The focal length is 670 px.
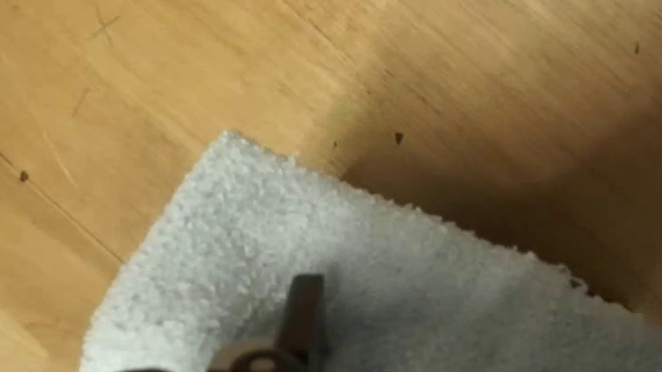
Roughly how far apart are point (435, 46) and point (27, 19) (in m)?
0.190

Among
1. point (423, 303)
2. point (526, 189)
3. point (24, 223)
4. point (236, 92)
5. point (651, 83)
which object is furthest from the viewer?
point (24, 223)

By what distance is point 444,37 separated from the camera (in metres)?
0.255

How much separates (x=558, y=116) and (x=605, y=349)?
0.117 meters

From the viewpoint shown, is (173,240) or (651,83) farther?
(651,83)

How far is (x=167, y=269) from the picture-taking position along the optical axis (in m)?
0.172

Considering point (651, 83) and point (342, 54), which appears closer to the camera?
point (651, 83)

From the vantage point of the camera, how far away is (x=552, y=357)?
0.153 metres

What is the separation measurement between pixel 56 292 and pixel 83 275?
0.072ft

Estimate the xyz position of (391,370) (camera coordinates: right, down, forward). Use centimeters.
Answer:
(1.4, 4.3, 15.3)

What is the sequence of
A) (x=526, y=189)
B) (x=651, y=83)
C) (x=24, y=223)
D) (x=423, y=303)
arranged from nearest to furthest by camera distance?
1. (x=423, y=303)
2. (x=651, y=83)
3. (x=526, y=189)
4. (x=24, y=223)

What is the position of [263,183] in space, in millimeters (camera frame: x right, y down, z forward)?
(-18, -1, 186)

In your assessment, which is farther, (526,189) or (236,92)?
(236,92)

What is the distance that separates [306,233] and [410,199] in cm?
10.7

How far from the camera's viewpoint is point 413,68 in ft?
0.860

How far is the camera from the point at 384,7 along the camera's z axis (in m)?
0.260

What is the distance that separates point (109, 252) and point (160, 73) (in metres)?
0.097

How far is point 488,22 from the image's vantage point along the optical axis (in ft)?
0.813

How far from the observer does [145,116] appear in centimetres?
31.0

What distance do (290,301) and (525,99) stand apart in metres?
0.148

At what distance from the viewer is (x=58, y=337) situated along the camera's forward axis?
0.365 m

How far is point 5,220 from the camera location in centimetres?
35.5

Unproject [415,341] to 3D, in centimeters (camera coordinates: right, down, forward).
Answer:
(2.0, 3.8, 15.8)
